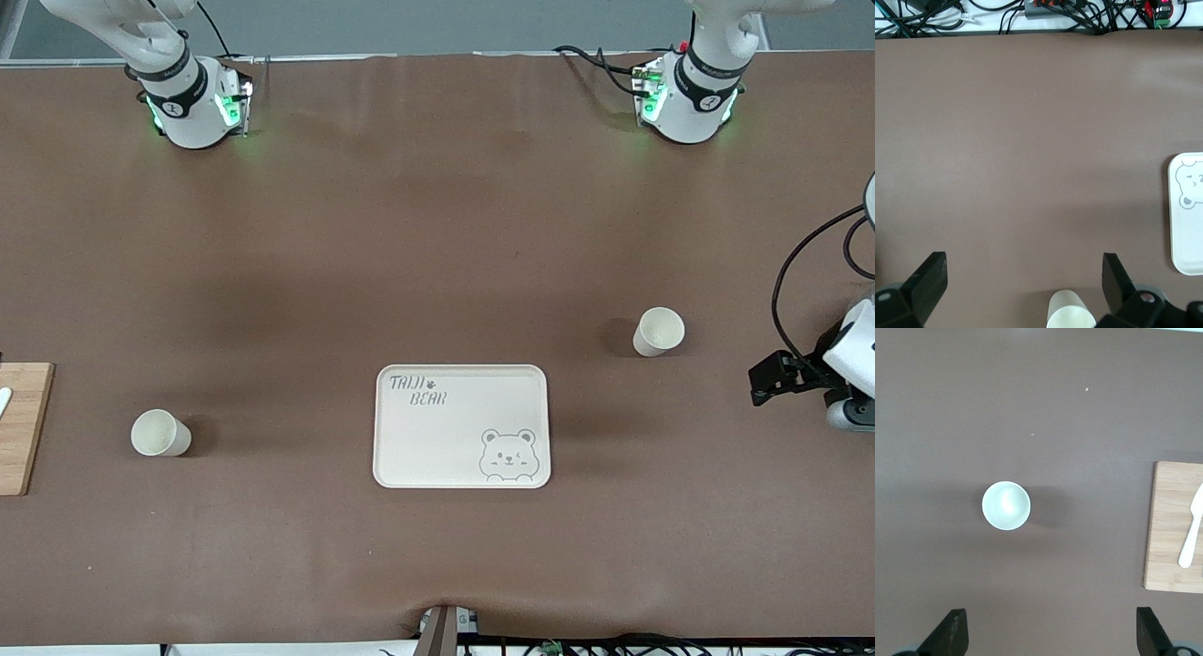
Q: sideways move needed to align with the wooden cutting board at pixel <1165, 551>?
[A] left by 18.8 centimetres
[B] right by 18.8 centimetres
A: B
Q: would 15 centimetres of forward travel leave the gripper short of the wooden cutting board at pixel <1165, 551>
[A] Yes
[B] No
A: A
